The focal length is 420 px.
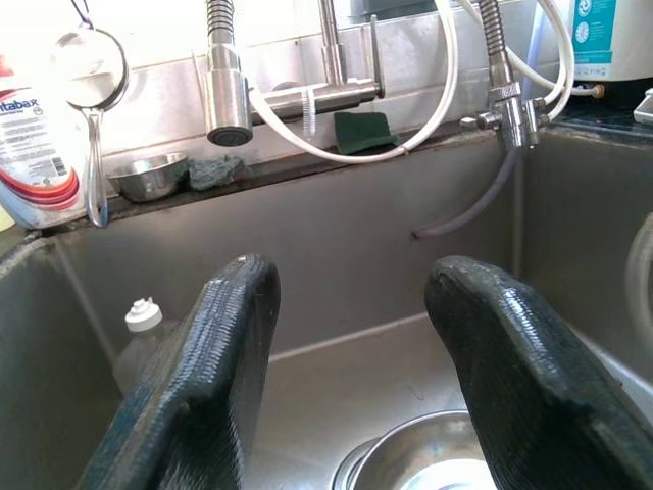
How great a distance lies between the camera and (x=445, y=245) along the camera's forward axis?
50.4cm

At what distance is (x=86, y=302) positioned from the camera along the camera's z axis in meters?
0.422

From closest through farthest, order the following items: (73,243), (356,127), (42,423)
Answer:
(42,423), (73,243), (356,127)

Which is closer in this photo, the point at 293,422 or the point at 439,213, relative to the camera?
the point at 293,422

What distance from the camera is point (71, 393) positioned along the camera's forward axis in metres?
0.364

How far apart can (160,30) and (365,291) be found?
37.4cm

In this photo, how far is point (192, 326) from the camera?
2.54 inches

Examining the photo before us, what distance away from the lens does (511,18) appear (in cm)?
47.5

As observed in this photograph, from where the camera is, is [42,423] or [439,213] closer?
[42,423]

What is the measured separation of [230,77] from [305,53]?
0.273m

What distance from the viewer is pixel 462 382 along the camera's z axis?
0.085m

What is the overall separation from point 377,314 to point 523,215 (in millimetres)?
216

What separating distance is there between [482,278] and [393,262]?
41.9 centimetres

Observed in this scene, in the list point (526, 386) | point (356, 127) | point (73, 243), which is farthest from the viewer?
point (356, 127)

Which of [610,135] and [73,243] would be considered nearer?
[610,135]

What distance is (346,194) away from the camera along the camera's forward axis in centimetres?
45.4

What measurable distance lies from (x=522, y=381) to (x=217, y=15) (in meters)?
0.234

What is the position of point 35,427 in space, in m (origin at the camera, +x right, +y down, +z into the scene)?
(-0.226, 0.141, 0.309)

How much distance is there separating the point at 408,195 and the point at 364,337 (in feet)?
0.613

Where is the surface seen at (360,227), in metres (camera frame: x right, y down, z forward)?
(0.033, -0.017, 0.471)

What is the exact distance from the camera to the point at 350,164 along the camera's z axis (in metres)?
0.443

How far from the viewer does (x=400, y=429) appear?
36.7cm

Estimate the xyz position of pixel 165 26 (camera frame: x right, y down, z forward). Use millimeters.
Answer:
(-182, -235, 445)
